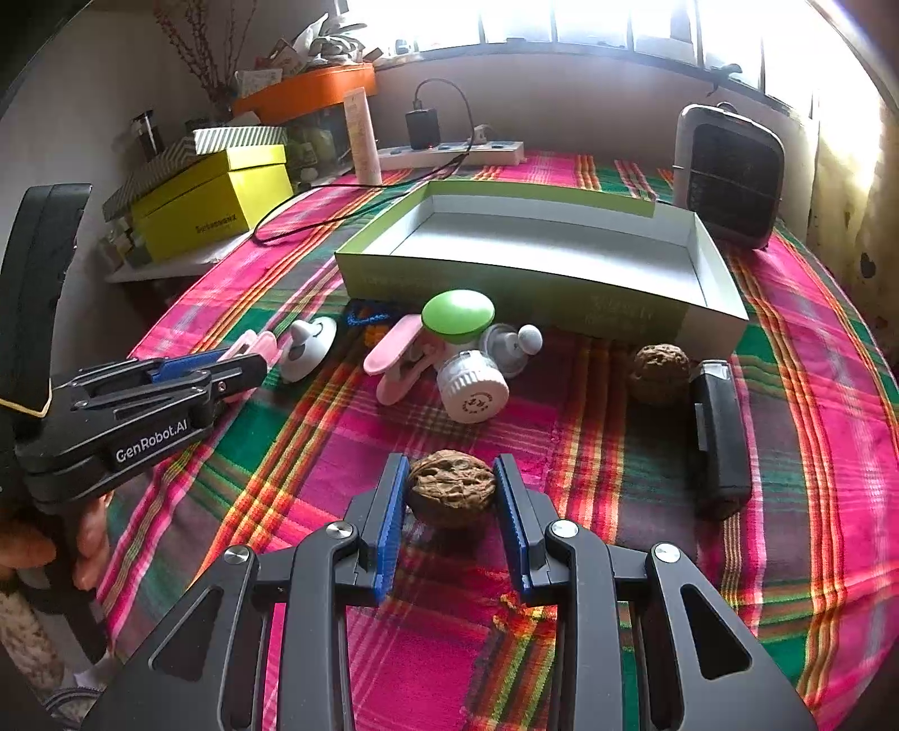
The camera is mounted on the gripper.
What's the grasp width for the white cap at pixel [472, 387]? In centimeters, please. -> 2.5 cm
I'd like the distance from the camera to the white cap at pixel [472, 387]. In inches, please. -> 5.2 in
